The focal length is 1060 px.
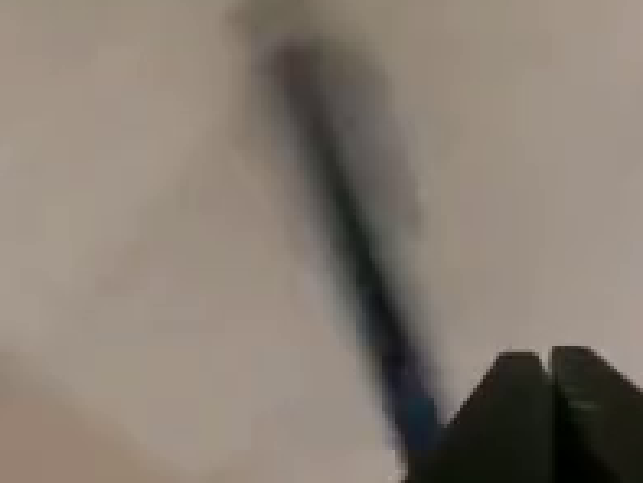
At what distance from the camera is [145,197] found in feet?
0.602

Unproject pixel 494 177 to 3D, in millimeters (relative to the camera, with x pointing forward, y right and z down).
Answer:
(186, 31, -11)

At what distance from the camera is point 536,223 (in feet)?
0.623

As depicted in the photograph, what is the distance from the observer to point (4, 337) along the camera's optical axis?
19.2cm

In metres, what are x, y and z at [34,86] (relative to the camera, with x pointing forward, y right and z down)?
(0.175, -0.046, -0.025)

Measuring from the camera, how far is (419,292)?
7.62 inches

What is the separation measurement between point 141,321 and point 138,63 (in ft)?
0.153

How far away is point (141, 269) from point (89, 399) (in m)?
0.028

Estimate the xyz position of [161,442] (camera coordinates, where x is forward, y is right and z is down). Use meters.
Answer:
(0.202, -0.029, 0.037)

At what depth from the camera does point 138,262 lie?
0.618 feet

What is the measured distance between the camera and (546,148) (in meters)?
0.184

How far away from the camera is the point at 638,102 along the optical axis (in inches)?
7.17

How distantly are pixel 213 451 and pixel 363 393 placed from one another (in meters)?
0.031

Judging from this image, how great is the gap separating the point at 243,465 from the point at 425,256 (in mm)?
54

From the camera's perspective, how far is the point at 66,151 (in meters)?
0.180

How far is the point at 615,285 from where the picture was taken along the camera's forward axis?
0.642ft
